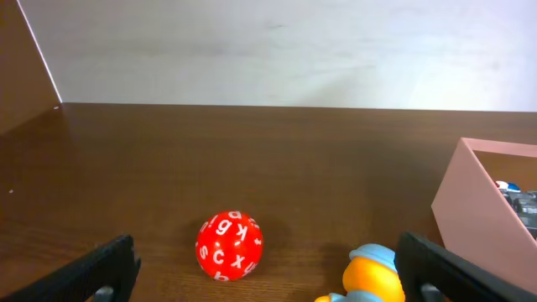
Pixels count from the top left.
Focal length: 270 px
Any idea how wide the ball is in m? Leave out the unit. 0.061
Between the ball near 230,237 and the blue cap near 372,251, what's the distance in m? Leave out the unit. 0.124
